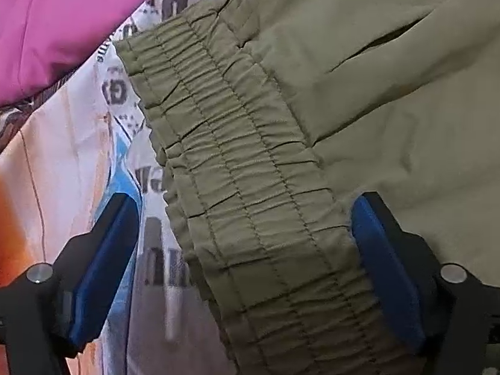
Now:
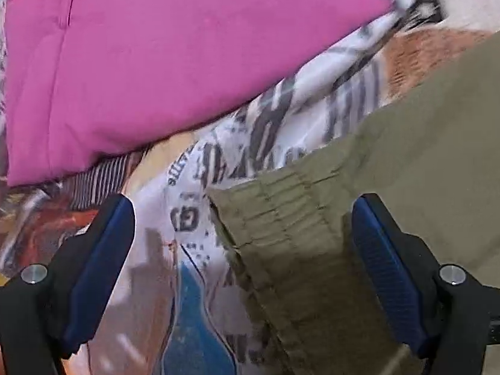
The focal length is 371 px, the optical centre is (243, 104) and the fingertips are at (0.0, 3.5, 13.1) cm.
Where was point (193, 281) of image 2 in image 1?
[125, 146]
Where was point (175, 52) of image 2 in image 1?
out of view
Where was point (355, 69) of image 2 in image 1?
out of view
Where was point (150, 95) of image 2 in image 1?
[93, 11]
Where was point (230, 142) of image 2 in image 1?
[144, 22]
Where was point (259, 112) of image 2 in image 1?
out of view
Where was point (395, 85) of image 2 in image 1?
out of view
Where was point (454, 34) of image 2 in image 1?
out of view
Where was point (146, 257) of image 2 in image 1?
[88, 134]
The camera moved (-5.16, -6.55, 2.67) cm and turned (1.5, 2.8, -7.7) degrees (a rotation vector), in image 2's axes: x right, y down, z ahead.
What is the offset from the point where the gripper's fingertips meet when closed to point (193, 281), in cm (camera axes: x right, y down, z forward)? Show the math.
Match in image 1: (125, 146)
Lens distortion: too large to triangulate
Estimated depth: about 15.6 cm
Right of the camera: about -2.3 cm
Down from the camera: about 8.1 cm
From the fingertips = (right, down, depth) - fingertips = (-2.3, 8.1, 15.6) - (0.0, 3.5, 13.1) = (-2.3, 4.6, 2.5) cm
Between the fingers? no
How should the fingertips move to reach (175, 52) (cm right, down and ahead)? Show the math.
Match in image 1: out of view, so can't triangulate
Estimated depth: about 21.5 cm
Right of the camera = (x - centre x) * depth / focal length = (175 - 243) * 21.5 / 371 = -3.9 cm
Down from the camera = (y - centre y) * depth / focal length = (52 - 104) * 21.5 / 371 = -3.0 cm
From the fingertips = (right, down, depth) - fingertips = (-3.9, -3.0, 21.5) - (0.0, 3.5, 13.1) = (-3.9, -6.5, 8.4) cm
Between the fingers? no
